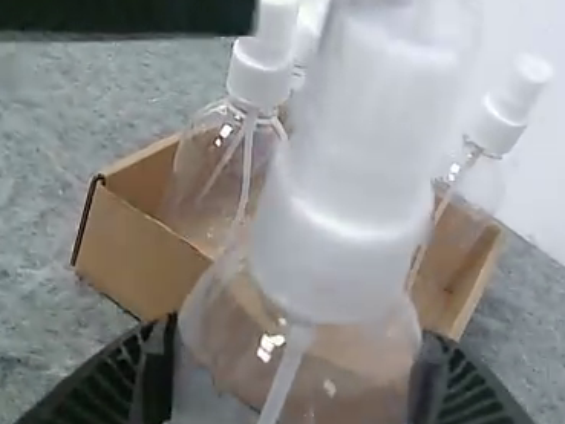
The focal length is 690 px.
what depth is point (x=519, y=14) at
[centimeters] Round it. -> 43 centimeters from the camera.
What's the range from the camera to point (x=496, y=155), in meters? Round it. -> Approximately 0.29 meters.
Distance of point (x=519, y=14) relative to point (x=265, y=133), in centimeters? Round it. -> Roughly 26 centimeters in a straight line.
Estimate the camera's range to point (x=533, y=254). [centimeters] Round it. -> Close to 45 centimeters.
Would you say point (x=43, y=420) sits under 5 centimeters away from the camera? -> No.
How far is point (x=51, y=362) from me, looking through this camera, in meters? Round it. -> Somewhere near 0.25 meters.
